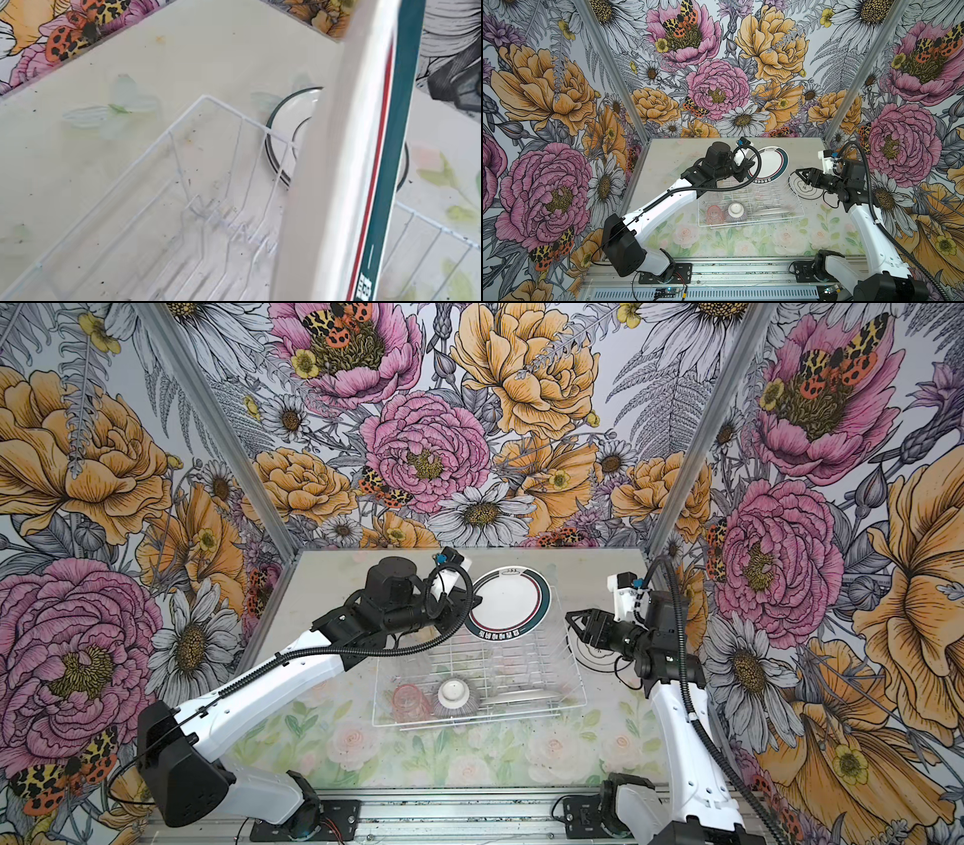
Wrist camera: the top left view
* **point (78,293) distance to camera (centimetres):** 40.3
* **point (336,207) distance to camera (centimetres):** 7.4
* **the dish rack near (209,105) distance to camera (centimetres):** 55.3
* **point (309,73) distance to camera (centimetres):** 60.7
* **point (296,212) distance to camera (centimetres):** 8.3
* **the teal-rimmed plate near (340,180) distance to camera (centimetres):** 7.4
